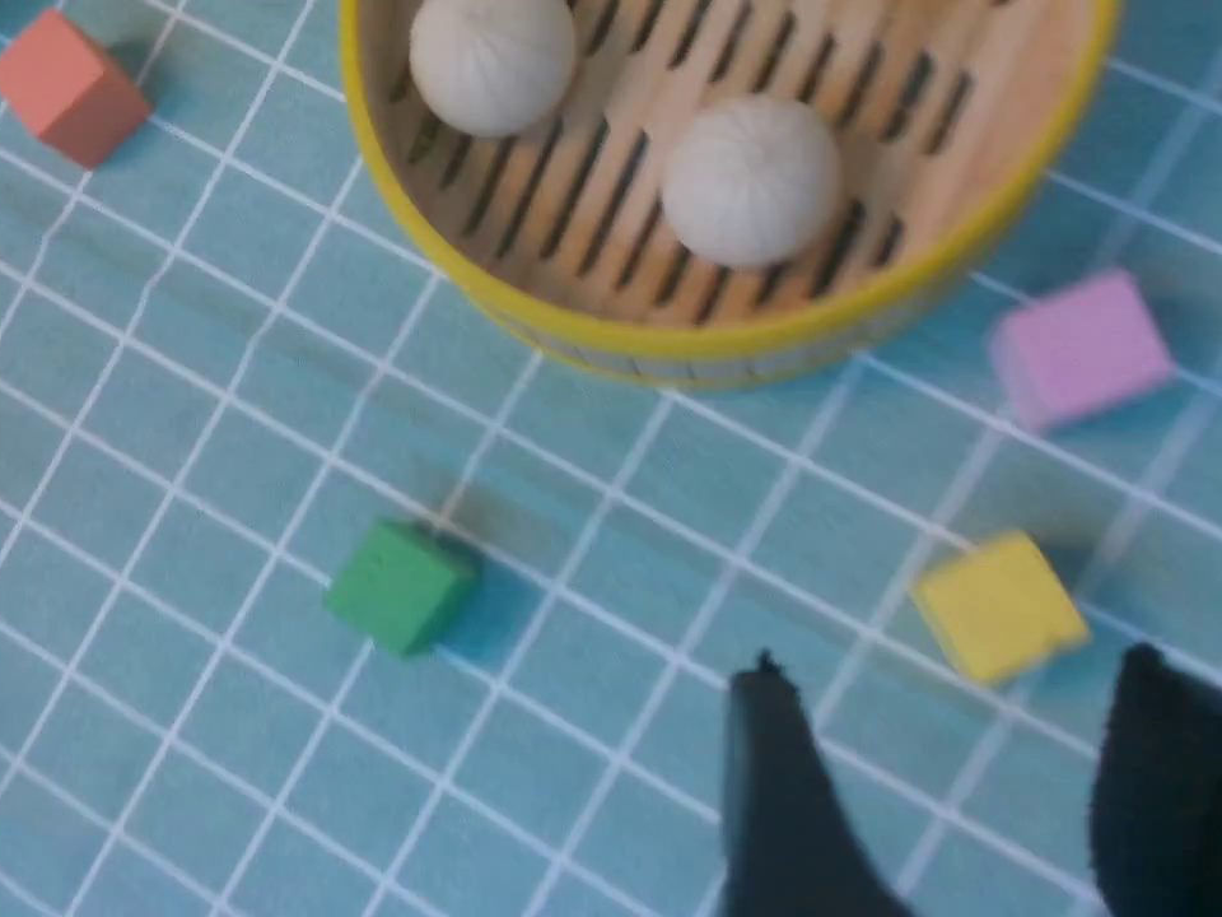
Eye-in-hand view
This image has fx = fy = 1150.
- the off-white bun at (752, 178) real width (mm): 51
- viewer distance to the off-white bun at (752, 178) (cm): 32.4
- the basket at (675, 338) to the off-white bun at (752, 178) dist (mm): 49
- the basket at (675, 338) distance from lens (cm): 32.7
